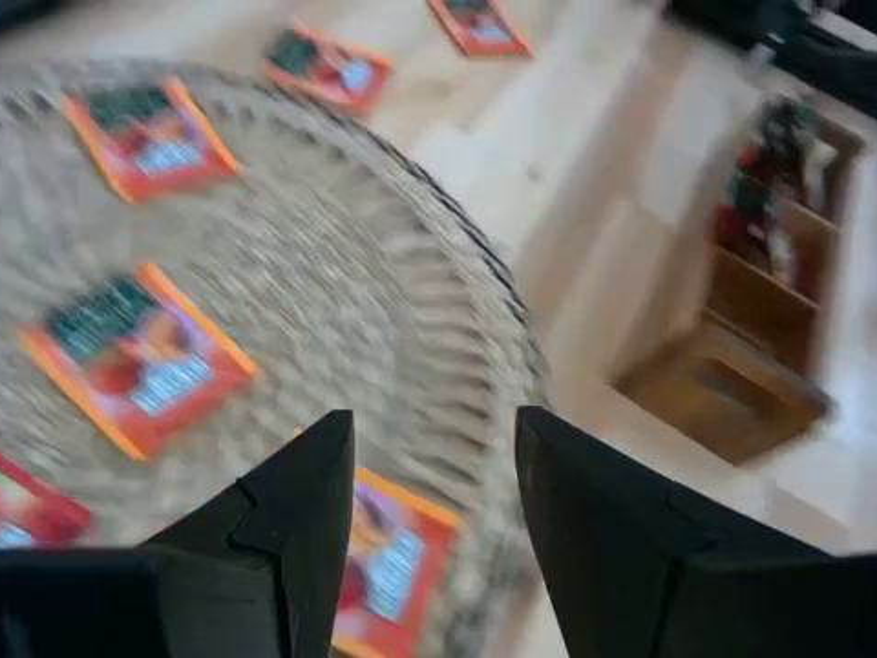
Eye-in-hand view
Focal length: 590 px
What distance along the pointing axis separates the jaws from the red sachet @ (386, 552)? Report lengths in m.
Roughly 0.089 m.
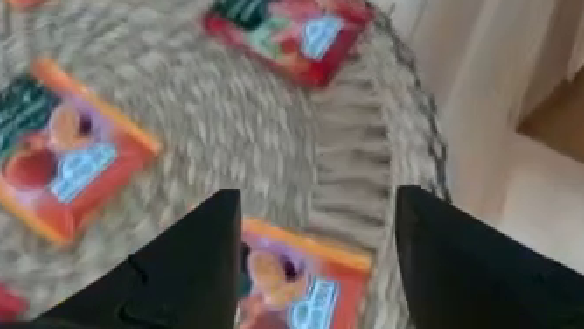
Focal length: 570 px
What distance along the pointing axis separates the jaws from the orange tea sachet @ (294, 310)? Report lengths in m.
Roughly 0.089 m.
